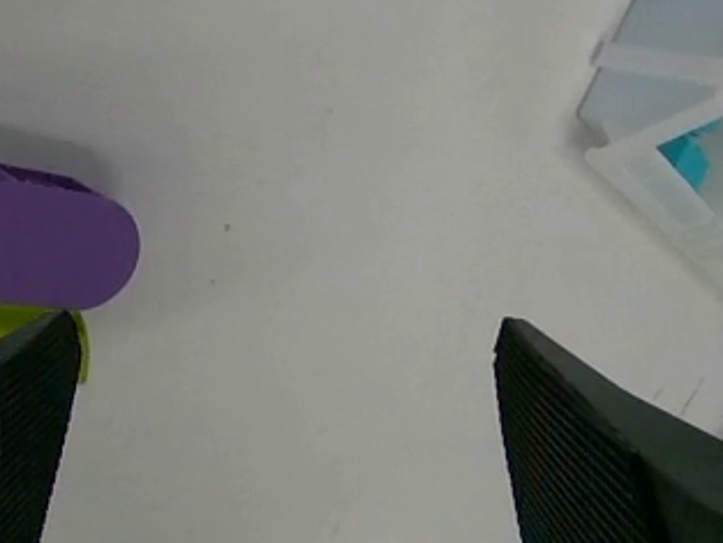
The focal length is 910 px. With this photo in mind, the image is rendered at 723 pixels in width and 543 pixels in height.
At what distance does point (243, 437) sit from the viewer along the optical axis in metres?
0.395

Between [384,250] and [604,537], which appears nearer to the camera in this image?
[604,537]

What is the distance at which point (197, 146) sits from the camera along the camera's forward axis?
0.335 metres

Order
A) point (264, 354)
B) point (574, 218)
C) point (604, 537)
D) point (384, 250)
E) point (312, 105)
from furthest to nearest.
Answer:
point (574, 218)
point (384, 250)
point (264, 354)
point (312, 105)
point (604, 537)

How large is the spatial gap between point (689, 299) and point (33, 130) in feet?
1.509

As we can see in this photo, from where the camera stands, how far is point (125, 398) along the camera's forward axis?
34.9 centimetres

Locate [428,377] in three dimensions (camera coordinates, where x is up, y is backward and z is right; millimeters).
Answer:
(-53, -462, 33)

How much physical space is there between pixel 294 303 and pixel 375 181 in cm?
6.4

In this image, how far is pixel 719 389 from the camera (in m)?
0.679

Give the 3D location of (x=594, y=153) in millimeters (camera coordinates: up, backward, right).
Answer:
(58, -448, 114)

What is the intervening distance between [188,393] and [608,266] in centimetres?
27.8

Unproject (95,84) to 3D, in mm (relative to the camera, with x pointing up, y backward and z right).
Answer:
(64, -301, -91)

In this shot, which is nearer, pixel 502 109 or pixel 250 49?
pixel 250 49

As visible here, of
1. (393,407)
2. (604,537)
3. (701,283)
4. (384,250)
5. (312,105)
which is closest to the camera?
(604,537)

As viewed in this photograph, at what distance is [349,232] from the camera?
0.397 metres

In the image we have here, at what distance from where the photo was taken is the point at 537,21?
0.433m

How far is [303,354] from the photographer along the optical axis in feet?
1.319

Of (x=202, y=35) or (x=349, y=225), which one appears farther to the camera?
(x=349, y=225)

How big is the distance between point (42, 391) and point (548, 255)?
392mm

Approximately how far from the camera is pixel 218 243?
0.354 meters

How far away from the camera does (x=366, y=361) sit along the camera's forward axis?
42.9 cm

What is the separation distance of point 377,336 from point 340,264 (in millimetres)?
47

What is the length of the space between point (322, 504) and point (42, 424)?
321 millimetres
